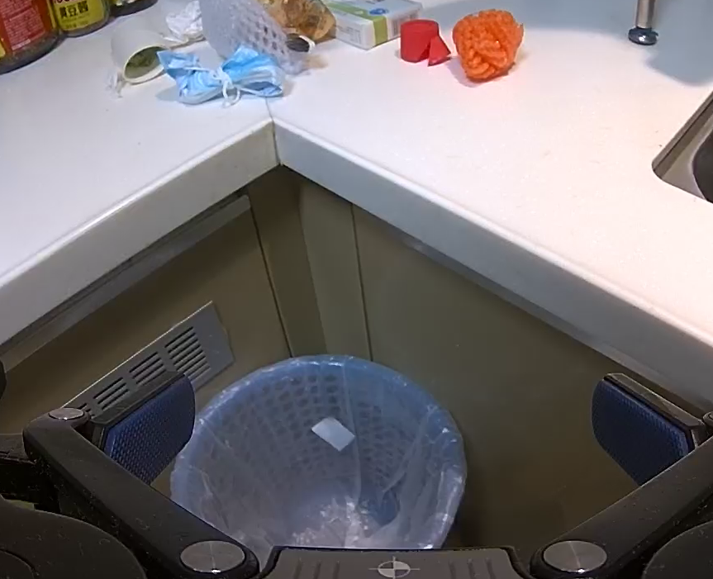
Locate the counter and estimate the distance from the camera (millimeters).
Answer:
(519,172), 363 millimeters

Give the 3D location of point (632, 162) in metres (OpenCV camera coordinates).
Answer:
(0.176, -0.079, 0.362)

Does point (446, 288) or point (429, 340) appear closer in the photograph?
point (446, 288)

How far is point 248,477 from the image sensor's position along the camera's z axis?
583 millimetres

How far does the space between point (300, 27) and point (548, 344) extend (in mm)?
326

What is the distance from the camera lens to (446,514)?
460mm

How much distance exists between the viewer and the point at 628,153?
1.214ft

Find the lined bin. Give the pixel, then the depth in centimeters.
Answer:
[318,453], 63.7 centimeters

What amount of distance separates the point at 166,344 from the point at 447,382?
0.759 feet

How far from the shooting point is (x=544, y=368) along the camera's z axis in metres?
0.393

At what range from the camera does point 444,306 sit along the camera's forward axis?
17.46 inches

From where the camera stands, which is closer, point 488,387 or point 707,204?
point 707,204

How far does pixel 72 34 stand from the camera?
0.629 metres

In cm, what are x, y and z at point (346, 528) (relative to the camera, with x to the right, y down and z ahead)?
(-1.3, 26.7, 65.7)

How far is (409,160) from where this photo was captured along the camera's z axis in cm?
38.0

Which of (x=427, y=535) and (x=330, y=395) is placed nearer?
(x=427, y=535)

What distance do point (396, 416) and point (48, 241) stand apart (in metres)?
0.346

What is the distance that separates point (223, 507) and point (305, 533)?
0.147m

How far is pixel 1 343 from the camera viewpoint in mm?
348
